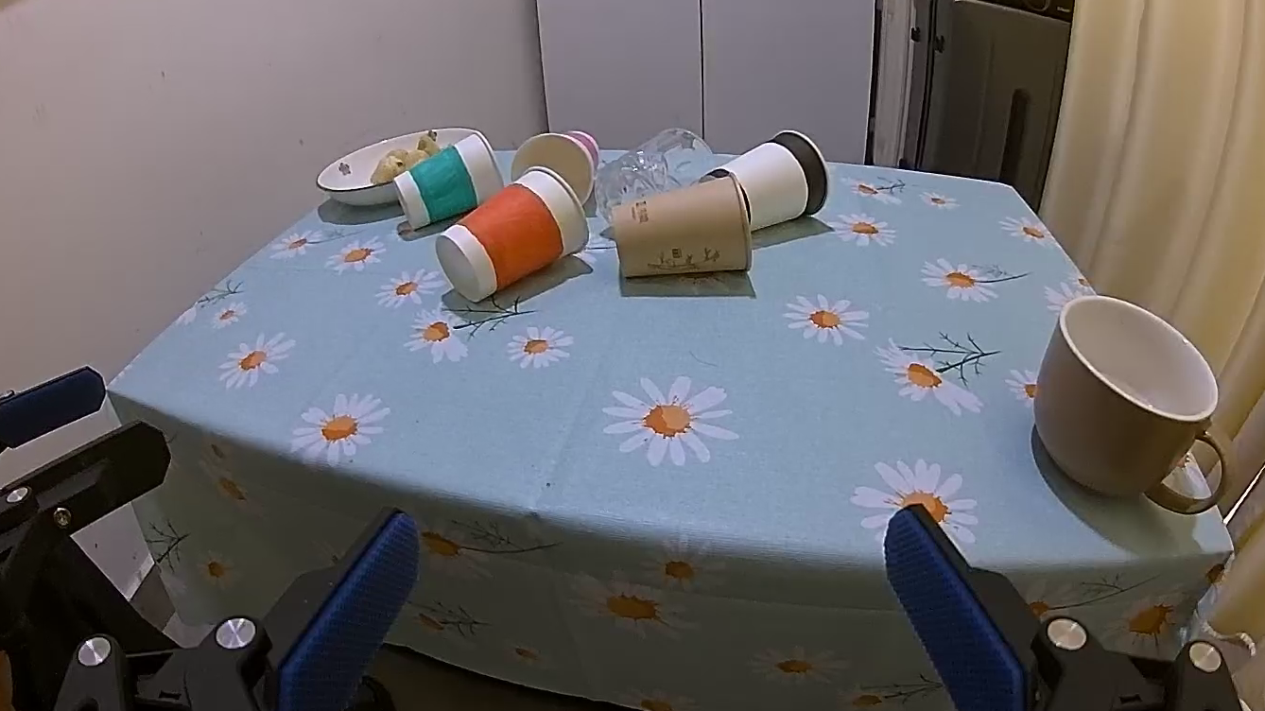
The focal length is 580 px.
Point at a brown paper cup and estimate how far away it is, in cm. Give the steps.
Pixel: (684, 231)
Edges: (612, 233), (748, 222)
Apparent size = √((748 - 612)² + (233 - 222)²) = 136 px
True size ≈ 8.9 cm
Depth = focal length × true size / apparent size = 580 × 8.9 / 136 = 38.0 cm
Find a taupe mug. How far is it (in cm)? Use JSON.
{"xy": [1125, 397], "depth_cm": 18.4}
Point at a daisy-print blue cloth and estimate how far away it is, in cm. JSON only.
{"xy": [652, 483], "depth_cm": 26.1}
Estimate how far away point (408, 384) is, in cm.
32.7
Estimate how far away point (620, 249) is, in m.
0.380
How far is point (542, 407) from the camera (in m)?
0.306
